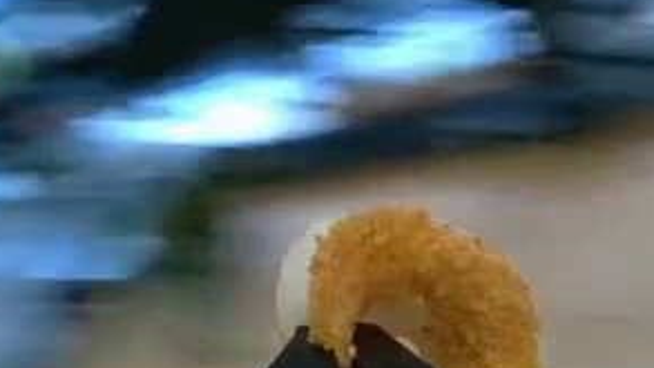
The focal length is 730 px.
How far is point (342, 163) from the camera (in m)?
0.61
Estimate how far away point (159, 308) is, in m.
0.51
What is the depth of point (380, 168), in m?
0.58
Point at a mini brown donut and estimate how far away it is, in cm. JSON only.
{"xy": [396, 259], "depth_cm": 11.0}
